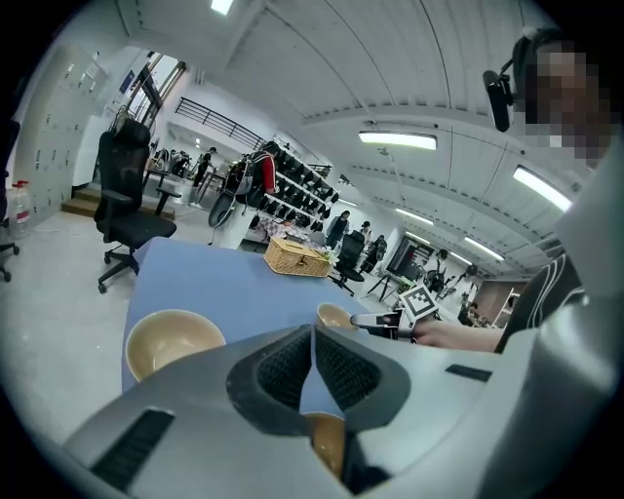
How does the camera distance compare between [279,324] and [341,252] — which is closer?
[279,324]

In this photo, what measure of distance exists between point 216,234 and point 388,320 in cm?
202.2

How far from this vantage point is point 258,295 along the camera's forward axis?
36.7cm

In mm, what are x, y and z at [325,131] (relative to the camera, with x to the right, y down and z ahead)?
(326, -2649, 2689)

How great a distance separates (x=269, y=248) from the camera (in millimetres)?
569

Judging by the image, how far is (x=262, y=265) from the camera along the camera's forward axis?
534mm

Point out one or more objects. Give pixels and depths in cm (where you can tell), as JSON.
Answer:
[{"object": "side bowl", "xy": [174, 342]}, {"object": "basket", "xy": [298, 256], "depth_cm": 55.3}]

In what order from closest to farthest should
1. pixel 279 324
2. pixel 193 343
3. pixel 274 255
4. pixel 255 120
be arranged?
pixel 193 343 → pixel 279 324 → pixel 274 255 → pixel 255 120

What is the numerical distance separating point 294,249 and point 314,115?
3269mm

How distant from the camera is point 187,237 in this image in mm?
1736

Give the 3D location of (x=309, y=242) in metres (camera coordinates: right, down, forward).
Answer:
(-0.013, -0.168, 2.577)

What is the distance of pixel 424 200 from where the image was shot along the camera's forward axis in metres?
3.189

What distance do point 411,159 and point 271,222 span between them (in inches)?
112.91

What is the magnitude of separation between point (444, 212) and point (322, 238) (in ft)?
11.179

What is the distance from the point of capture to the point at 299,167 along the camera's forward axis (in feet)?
8.344

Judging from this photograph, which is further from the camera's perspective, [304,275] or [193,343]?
[304,275]

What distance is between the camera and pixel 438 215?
344.4cm

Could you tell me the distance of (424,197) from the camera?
304.0cm
